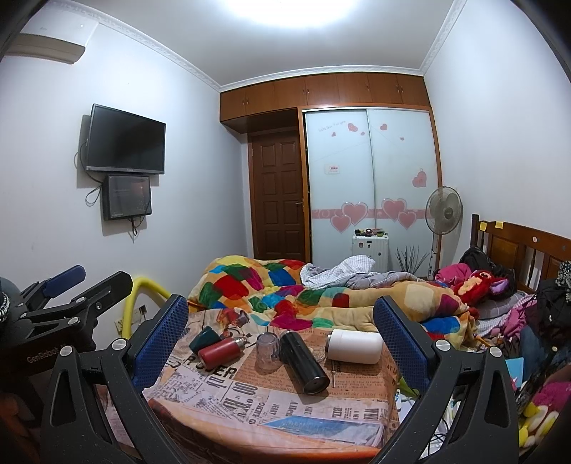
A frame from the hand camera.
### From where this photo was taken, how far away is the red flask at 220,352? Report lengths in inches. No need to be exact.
20 inches

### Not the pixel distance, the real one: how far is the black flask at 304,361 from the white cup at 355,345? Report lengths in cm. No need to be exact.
13 centimeters

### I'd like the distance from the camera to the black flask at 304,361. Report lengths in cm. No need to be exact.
45 centimeters

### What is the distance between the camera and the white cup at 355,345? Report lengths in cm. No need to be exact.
46 centimeters

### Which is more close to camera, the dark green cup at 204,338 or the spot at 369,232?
the dark green cup at 204,338

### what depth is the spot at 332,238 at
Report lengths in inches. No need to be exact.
93 inches

